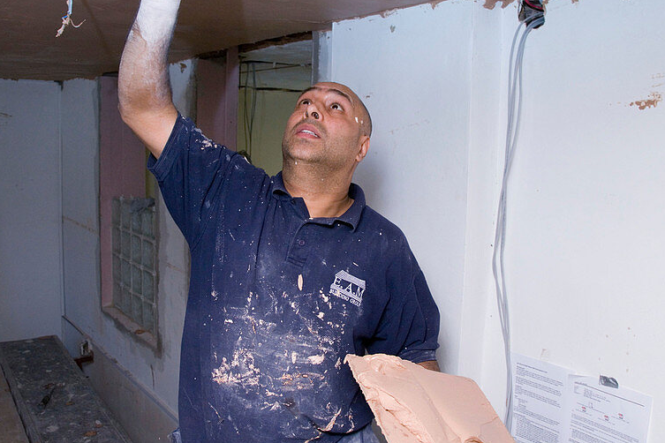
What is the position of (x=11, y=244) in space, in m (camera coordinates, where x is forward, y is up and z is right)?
(4.05, -0.16, -2.35)

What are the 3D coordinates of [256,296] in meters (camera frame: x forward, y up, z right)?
(1.30, -0.17, -0.17)

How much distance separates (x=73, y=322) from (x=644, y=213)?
13.0 feet

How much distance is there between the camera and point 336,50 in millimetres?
1855

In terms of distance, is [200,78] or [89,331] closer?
[200,78]

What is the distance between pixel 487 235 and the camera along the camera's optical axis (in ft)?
5.14

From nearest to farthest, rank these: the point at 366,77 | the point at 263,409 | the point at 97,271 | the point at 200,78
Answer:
the point at 263,409
the point at 366,77
the point at 200,78
the point at 97,271

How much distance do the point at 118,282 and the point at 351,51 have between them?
251cm

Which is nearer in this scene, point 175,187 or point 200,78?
point 175,187

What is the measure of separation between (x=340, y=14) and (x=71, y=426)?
2714mm

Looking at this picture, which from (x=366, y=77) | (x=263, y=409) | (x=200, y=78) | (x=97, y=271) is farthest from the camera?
(x=97, y=271)

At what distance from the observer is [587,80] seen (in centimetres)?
137

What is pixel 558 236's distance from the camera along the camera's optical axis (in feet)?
4.76

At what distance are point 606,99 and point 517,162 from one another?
10.7 inches

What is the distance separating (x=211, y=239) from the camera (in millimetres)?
1343

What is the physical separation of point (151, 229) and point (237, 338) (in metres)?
2.14

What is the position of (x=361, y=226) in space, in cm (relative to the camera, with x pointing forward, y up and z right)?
(142, -1, 7)

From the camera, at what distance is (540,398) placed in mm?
1511

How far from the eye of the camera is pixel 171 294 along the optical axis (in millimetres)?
3000

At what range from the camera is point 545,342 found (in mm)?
1498

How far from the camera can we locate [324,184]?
1.41 m

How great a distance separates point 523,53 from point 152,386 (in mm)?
2716
